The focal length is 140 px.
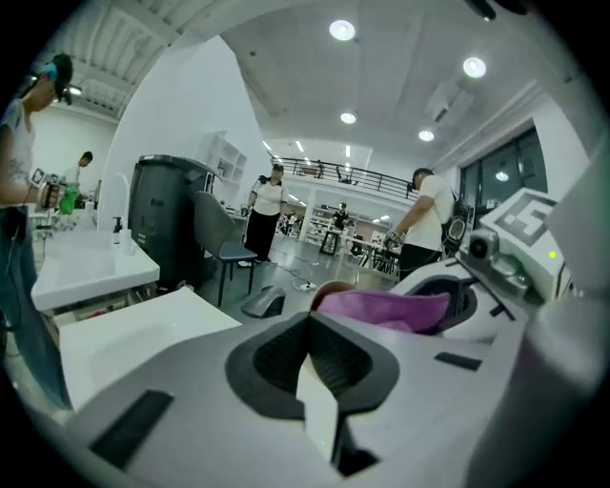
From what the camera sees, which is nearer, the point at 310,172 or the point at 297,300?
the point at 297,300

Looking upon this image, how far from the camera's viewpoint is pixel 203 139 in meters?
1.575

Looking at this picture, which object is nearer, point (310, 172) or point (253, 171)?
point (253, 171)

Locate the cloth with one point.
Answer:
[381, 308]

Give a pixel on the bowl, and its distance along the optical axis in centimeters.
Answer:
[330,285], 14.4 centimeters

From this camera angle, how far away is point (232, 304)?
0.997 m

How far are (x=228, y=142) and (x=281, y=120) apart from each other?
12.544 ft

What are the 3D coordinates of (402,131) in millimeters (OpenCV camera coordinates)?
(3162, -3620, 3454)

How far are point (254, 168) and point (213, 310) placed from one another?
3198 millimetres

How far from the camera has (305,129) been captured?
176.92 inches

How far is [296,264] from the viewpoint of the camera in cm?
244.9

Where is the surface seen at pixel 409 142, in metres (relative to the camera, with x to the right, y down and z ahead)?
(3.549, -3.405, 3.696)

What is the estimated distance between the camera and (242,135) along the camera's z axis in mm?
2189

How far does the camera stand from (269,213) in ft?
6.259

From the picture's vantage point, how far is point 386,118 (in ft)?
10.885

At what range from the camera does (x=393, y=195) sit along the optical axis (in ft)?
14.393

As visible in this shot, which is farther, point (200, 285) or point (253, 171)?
point (253, 171)

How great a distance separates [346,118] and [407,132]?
6.801 feet

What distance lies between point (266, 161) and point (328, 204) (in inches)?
105.96
